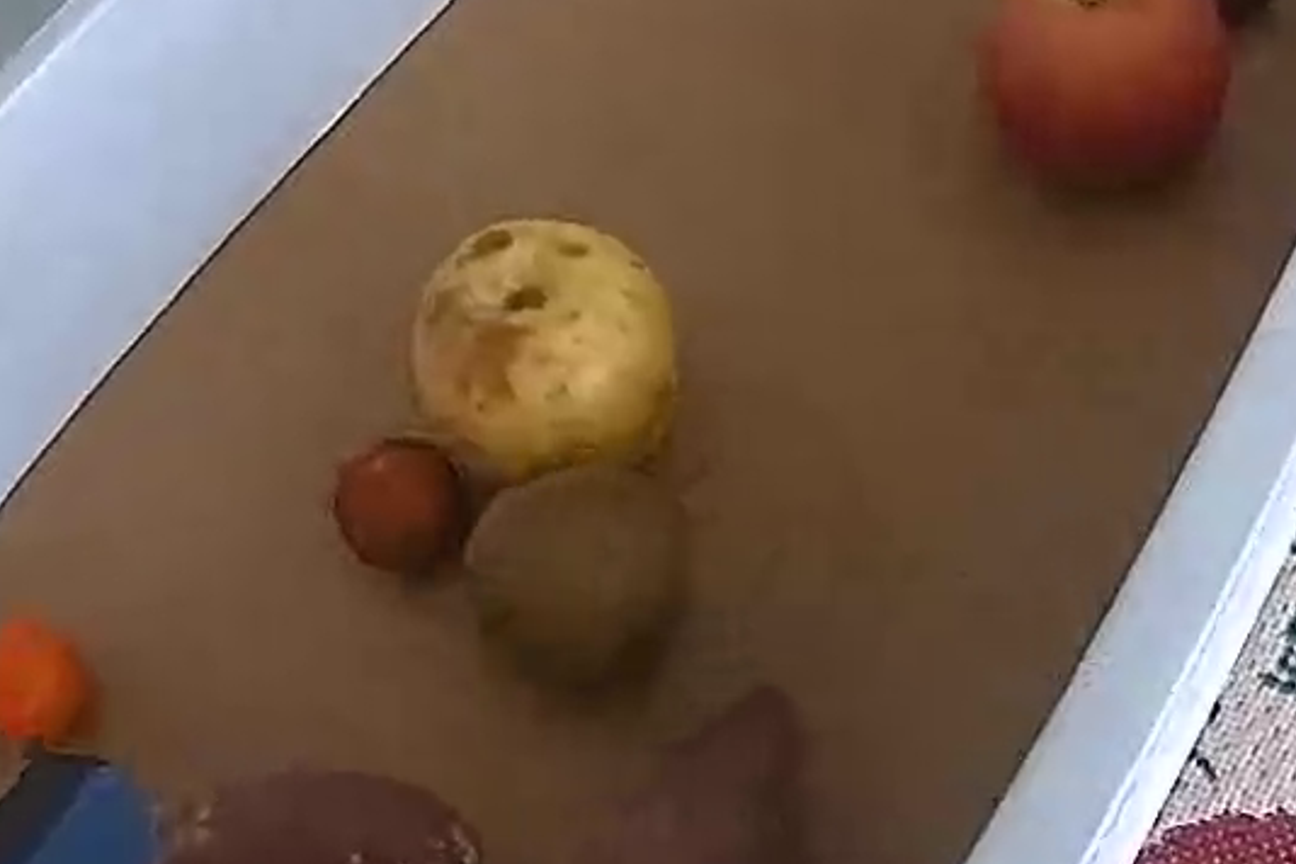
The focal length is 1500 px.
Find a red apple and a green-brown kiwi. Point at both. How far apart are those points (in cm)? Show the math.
Red apple: at (1105, 54), depth ≈ 35.8 cm
Green-brown kiwi: at (576, 571), depth ≈ 30.6 cm
Gap across the image ≈ 17.0 cm
Depth gap = 35.8 - 30.6 = 5.2 cm
Total distance = √(gap across the image² + depth gap²) = √(17.0² + 5.2²) = 17.8 cm
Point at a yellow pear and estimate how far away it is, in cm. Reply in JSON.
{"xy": [547, 345], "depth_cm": 31.6}
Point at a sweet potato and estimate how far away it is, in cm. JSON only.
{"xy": [309, 855], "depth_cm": 27.4}
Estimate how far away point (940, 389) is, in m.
0.36
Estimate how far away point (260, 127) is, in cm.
41.4
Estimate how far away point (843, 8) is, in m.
0.44
